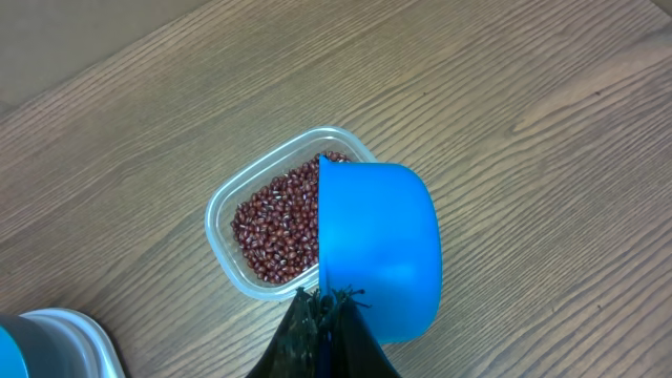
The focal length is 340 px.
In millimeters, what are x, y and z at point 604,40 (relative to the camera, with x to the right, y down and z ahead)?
(328, -177, 408)

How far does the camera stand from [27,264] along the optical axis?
0.37 metres

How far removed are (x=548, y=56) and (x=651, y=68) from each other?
0.372 feet

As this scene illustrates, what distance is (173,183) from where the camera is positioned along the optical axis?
0.39 metres

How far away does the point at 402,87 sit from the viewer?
15.90 inches

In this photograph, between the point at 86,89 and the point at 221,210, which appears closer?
the point at 221,210

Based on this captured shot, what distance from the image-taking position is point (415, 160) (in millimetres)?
377

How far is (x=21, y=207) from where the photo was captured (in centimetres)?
38.7

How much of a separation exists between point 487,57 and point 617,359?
34.0 cm

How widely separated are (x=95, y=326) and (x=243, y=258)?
0.17 meters

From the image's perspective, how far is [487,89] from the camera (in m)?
0.40

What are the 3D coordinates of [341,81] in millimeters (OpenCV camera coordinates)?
(11, -128, 411)

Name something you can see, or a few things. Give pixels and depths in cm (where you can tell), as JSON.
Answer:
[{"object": "clear plastic tub", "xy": [214, 219]}, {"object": "blue scoop", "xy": [379, 247]}, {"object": "beans", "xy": [275, 227], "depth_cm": 31.5}]

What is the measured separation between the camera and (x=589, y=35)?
0.41 meters

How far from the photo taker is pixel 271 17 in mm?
445

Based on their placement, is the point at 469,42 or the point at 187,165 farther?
the point at 469,42

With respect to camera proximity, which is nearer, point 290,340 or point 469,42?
point 290,340

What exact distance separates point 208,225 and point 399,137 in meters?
0.22
